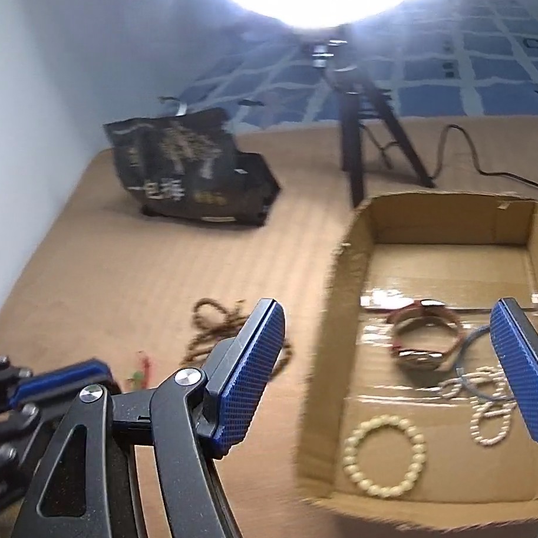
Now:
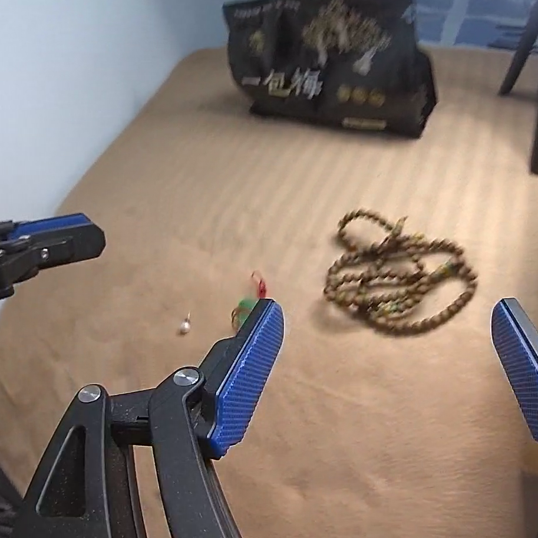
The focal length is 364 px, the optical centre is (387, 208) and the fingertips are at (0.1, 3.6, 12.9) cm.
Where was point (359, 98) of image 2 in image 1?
[208, 199]
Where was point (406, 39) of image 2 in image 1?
[231, 148]
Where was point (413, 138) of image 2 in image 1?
[257, 227]
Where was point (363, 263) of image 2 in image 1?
[212, 339]
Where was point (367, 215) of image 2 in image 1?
[210, 302]
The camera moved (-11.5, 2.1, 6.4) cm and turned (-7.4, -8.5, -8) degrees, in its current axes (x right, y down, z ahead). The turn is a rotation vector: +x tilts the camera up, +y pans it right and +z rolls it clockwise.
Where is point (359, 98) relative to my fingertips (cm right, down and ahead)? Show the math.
Match in image 1: (208, 199)
Lens distortion: too large to triangulate
Depth by eye ≈ 34.6 cm
Right of the camera ≈ -2.7 cm
Down from the camera ≈ -10.9 cm
From the fingertips = (right, down, depth) - fingertips = (-2.7, -10.9, 34.6) - (0.1, 3.6, 12.9) = (-2.8, -14.5, 21.7) cm
Between the fingers? no
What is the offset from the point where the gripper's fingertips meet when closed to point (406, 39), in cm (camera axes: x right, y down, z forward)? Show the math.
Match in image 1: (231, 148)
Lens distortion: too large to triangulate
Depth by eye ≈ 29.5 cm
Right of the camera ≈ 1.7 cm
Down from the camera ≈ -14.9 cm
From the fingertips = (right, down, depth) - fingertips = (1.7, -14.9, 29.5) - (0.1, 3.6, 12.9) = (1.6, -18.5, 16.6) cm
Between the fingers? no
